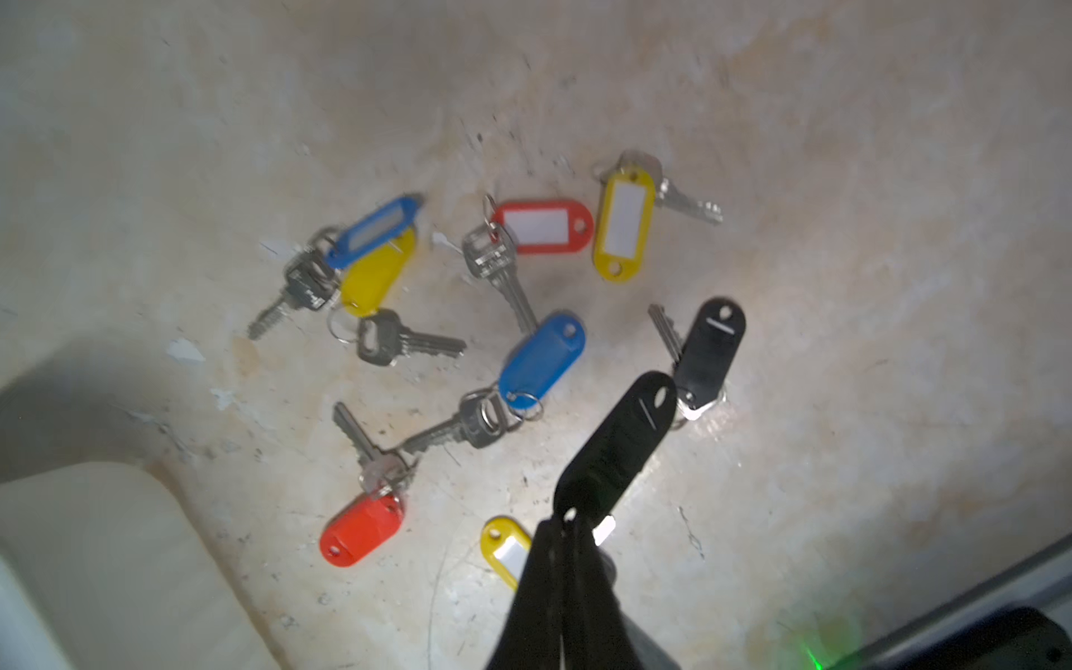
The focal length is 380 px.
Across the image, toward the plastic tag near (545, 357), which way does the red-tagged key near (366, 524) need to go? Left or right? right
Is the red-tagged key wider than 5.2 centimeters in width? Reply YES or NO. NO
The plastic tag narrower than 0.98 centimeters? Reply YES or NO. NO
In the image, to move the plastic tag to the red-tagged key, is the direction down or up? down
